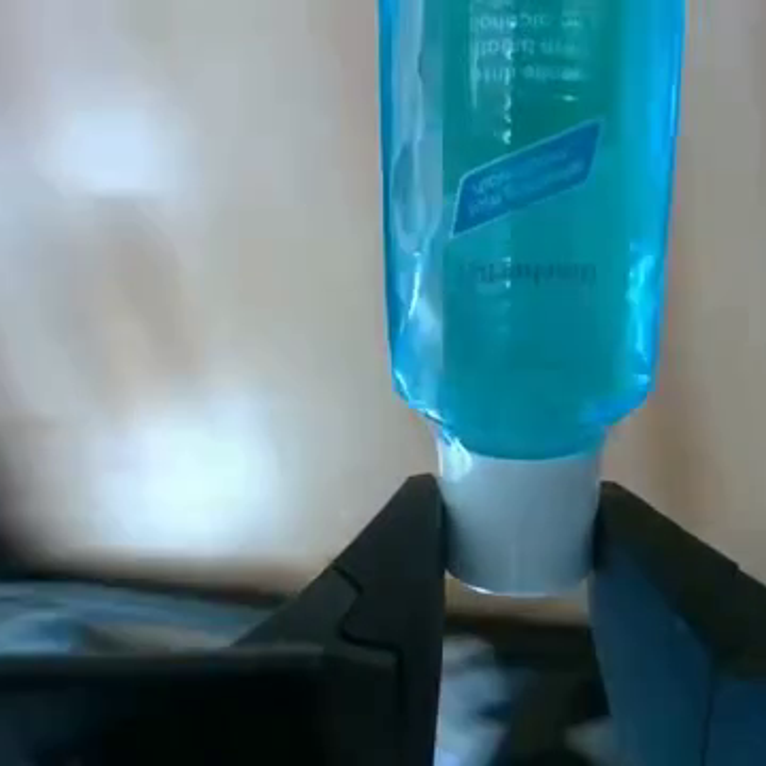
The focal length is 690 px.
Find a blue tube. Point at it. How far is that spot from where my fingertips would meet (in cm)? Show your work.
Where the fingertips would meet: at (512, 510), depth ~ 11.0 cm
Blue tube: at (530, 235), depth ~ 7.8 cm
Ahead = object depth - fingertip depth = 7.8 - 11.0 = -3.2 cm
Right of the fingertips ~ -0.1 cm
Down from the fingertips ~ -3.7 cm
Total distance = sqrt(ahead**2 + right**2 + down**2) = sqrt((-3.2)**2 + (-0.1)**2 + (-3.7)**2) = 4.9 cm
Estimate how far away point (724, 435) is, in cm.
22.4
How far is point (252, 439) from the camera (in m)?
0.318
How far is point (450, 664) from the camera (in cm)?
28.1
